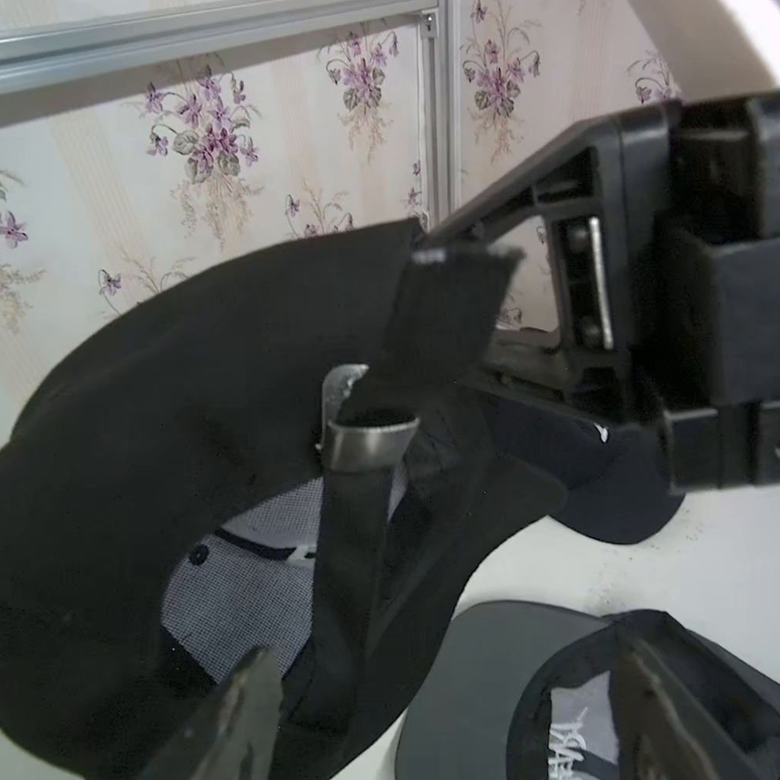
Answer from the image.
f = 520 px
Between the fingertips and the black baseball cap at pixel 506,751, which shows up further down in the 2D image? The black baseball cap at pixel 506,751.
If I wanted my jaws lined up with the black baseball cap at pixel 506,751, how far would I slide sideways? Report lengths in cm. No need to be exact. Right by 4 cm.
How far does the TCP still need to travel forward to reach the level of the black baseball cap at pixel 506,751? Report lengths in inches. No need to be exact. 6 in.
